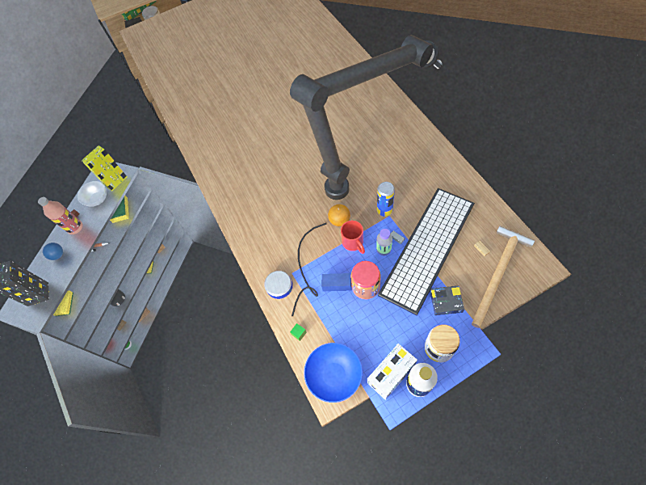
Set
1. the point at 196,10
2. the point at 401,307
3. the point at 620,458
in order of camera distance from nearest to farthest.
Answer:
1. the point at 401,307
2. the point at 620,458
3. the point at 196,10

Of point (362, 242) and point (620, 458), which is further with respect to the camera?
point (620, 458)

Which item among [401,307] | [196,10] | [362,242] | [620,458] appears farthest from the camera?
[196,10]

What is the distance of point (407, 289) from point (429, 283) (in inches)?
2.72

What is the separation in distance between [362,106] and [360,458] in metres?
1.458

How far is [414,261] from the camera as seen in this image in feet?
4.488

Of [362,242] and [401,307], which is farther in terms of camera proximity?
[362,242]

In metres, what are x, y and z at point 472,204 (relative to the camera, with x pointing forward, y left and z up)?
(1.444, -0.489, 0.125)

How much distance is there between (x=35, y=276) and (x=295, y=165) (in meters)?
1.010

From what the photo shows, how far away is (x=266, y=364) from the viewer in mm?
2104

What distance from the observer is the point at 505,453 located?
184.8cm

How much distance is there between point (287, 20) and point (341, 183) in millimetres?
958

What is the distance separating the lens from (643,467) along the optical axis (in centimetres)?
178.1

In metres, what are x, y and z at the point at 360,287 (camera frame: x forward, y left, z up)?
(1.267, -0.108, -0.129)

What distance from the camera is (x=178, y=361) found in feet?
7.054

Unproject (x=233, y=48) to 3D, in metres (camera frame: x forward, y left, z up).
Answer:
(1.914, 0.387, 0.841)

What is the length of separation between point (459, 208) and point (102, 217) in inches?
53.27

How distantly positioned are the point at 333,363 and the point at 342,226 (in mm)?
413

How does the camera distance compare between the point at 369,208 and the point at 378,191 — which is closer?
the point at 378,191

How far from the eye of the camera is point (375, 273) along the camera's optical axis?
1.264 meters

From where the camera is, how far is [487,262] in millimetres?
1365

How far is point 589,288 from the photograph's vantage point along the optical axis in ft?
6.985

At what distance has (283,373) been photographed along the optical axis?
208.0cm
